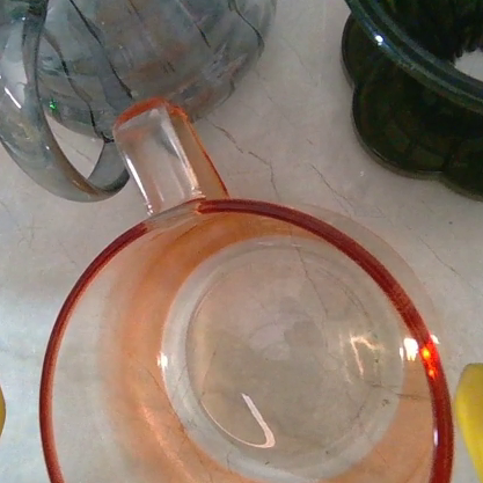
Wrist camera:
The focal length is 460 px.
Query: Suppose the grey dripper at (144, 11) and the dark green dripper at (469, 45) switched positions. On which side of the dark green dripper at (469, 45) would the grey dripper at (144, 11) then be, left or right?
Result: right
Query: Which side of the grey dripper at (144, 11), right or left in the camera view, faces away from the dark green dripper at (469, 45)?
Result: left
